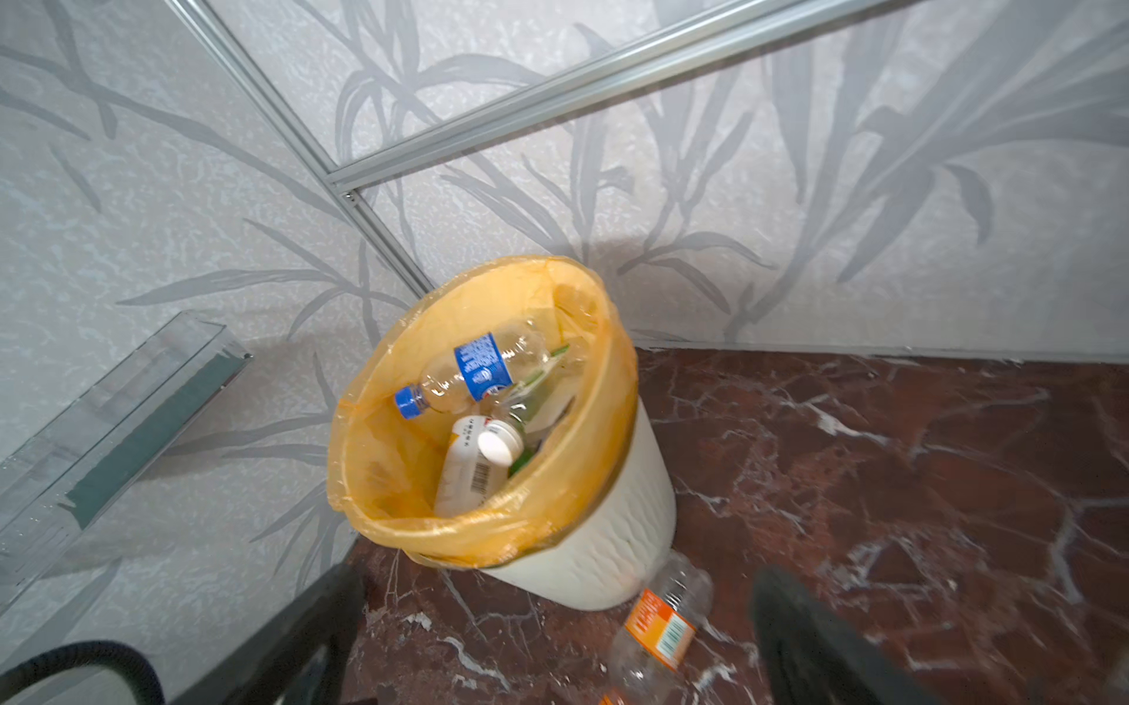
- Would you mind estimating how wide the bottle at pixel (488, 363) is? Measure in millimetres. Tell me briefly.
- The bottle at pixel (488, 363) has a width of 63 millimetres.
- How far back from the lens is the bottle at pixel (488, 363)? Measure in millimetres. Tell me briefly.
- The z-distance from the camera to the bottle at pixel (488, 363) is 418 millimetres.
